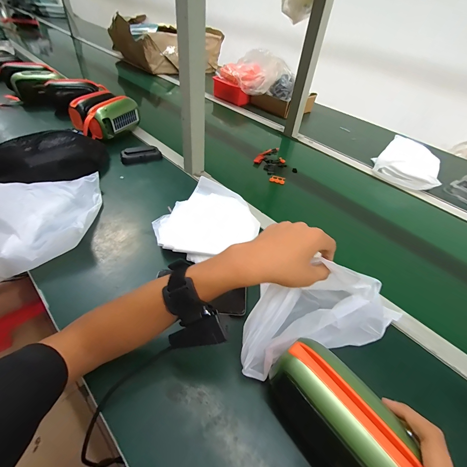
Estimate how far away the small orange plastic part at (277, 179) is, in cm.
70.4
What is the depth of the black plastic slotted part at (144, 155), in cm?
71.2
